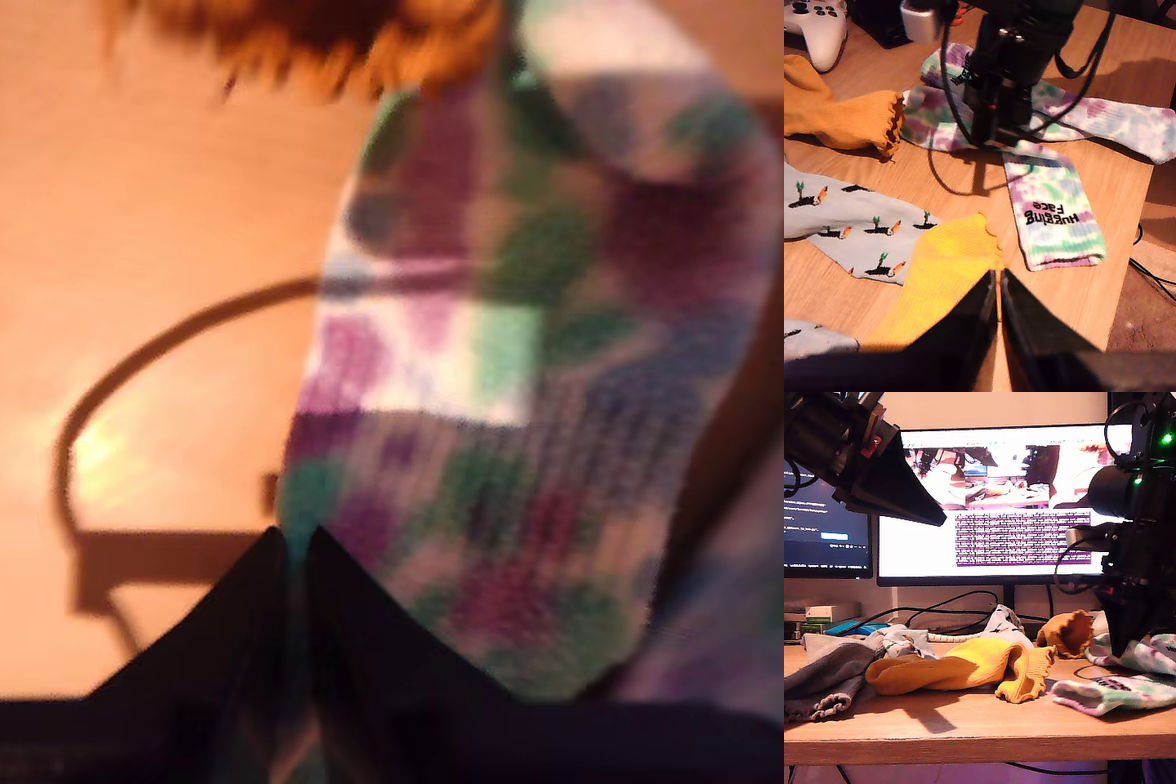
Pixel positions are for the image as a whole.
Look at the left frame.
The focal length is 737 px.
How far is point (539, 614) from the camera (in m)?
0.14
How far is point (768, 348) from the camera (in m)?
0.14
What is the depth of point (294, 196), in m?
0.15
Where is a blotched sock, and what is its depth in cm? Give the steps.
Pixel: (518, 409)
Endpoints: (325, 251), (721, 401)
Size in pixels = √((721 - 325)² + (401 - 251)²) = 423 px
Actual size ≈ 7.6 cm
Distance = focal length · actual size / size in pixels = 737 · 7.6 / 423 = 13.2 cm
